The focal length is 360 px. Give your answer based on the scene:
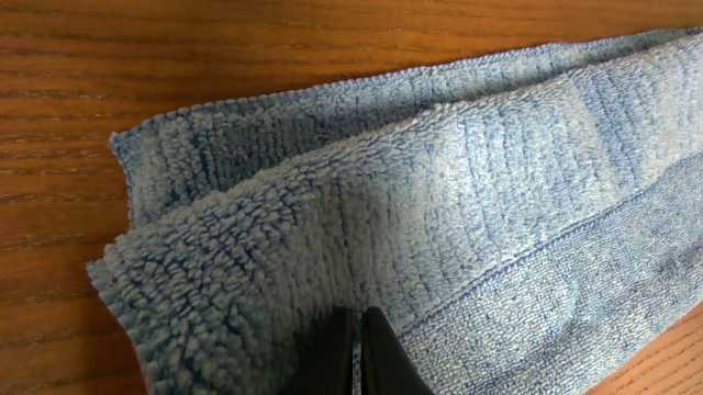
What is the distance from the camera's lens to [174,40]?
0.350ft

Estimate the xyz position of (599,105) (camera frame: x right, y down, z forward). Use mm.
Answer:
(100, -38, 144)

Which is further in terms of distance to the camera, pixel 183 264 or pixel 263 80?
pixel 263 80

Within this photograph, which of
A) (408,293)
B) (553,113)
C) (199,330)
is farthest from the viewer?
(553,113)

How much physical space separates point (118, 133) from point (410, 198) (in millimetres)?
84

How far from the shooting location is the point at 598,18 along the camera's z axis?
0.18 m

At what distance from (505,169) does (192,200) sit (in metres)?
0.10

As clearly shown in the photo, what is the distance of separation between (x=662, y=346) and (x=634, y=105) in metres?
0.11

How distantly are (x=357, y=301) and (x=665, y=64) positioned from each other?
17.5 centimetres

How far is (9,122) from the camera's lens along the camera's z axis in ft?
0.29

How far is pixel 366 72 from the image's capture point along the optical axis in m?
0.13

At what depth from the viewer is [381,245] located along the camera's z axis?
4.05 inches

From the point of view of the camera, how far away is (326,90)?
0.12 metres

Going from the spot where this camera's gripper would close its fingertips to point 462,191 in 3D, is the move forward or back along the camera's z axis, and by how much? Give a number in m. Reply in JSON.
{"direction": "forward", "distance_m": 0.022}

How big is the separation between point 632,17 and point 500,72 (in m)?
0.12

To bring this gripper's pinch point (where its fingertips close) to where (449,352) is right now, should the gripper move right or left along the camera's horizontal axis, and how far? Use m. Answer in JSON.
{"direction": "right", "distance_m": 0.030}

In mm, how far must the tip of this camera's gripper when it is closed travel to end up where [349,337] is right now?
18

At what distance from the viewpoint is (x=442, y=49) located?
143 mm

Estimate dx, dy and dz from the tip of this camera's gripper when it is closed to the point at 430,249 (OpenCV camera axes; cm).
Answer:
(2.4, -1.8, 1.5)

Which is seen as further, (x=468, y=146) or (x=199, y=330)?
(x=468, y=146)

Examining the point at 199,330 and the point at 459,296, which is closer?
the point at 199,330

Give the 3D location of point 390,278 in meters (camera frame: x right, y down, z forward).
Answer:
(0.010, 0.023, 0.104)

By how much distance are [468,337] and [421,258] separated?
0.03 metres

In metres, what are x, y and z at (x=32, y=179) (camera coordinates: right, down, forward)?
(-0.082, -0.005, 0.089)

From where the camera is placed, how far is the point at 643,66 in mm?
154

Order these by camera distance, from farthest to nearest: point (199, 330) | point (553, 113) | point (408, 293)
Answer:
point (553, 113)
point (408, 293)
point (199, 330)

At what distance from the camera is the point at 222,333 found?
78 millimetres
